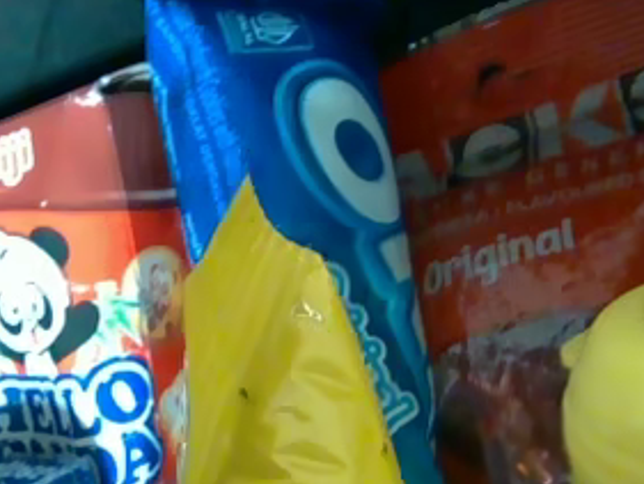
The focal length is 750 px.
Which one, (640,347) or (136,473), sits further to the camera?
(136,473)

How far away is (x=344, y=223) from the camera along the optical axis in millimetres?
133

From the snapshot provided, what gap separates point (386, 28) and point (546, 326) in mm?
77

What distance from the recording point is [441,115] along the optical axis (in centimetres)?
16.5

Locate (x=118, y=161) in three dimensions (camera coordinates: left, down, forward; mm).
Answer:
(40, -15, 144)

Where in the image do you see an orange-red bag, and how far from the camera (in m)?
[592,145], 0.147 m

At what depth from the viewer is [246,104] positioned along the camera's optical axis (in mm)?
136

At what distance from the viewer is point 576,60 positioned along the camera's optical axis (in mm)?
158

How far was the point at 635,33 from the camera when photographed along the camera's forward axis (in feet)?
0.508

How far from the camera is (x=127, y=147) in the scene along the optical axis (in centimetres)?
14.5

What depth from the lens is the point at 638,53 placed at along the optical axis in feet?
0.507

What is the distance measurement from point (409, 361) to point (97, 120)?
0.244ft

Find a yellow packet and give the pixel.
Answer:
(292,420)

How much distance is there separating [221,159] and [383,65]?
0.052 meters

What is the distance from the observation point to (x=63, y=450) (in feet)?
0.473

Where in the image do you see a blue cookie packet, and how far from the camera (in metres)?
(292, 145), 0.135 metres

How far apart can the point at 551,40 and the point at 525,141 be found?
0.070 ft

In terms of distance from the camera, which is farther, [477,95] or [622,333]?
[477,95]

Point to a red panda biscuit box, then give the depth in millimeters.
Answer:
(37,329), 146 millimeters

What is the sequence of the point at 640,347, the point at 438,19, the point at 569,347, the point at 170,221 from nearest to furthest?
the point at 640,347 → the point at 569,347 → the point at 170,221 → the point at 438,19

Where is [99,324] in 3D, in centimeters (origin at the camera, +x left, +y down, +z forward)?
(4.3, 1.6, 14.1)
